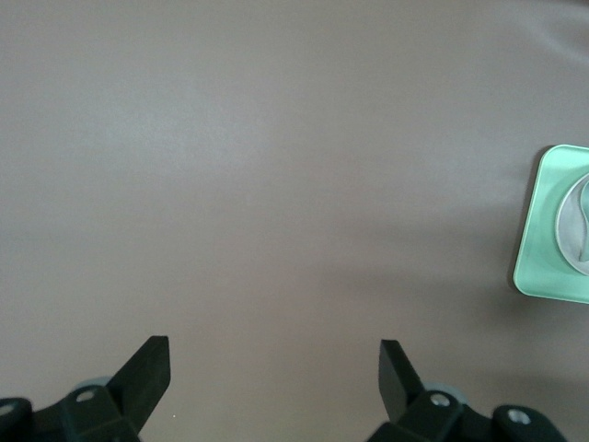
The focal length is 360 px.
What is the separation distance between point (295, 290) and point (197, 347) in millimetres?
208

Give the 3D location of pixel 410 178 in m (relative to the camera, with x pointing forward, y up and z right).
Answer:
(0.610, 0.080, 0.194)

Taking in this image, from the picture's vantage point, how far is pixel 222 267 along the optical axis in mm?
626

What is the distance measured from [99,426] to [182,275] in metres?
0.563

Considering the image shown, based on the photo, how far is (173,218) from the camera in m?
0.615

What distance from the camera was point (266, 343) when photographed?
2.112ft

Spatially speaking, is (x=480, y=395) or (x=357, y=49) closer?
(x=357, y=49)

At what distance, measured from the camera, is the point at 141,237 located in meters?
0.618

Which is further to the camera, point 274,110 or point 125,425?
point 274,110

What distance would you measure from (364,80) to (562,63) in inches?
13.04

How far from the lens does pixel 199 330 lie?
640 millimetres

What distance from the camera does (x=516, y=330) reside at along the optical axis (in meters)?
0.646

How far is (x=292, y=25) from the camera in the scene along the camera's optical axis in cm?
57.8

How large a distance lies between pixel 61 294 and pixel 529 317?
0.844 metres

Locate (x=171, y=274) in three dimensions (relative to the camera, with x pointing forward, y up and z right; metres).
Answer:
(0.627, -0.088, -0.221)

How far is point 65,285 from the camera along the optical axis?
0.627 m

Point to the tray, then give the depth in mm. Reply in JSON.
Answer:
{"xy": [538, 239], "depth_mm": 621}
